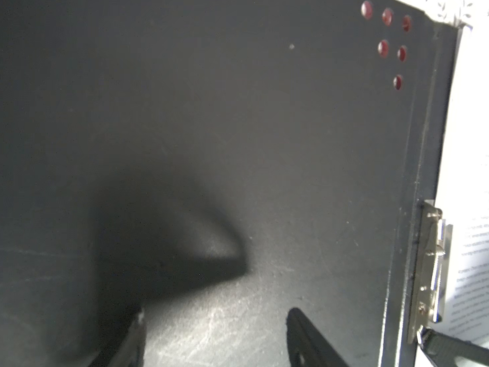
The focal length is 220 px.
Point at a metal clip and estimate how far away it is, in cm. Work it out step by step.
Location: (435, 236)
Edge pixels: (425, 326), (438, 209)
Span in the image = sqrt((438 - 425)^2 + (326 - 209)^2) = 118 px
Real span ≈ 8.2 cm
Depth = focal length * real span / span in the image = 220 * 8.2 / 118 = 15.3 cm
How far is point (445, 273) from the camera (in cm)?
16.8
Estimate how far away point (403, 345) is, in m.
0.159
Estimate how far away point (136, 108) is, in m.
0.084
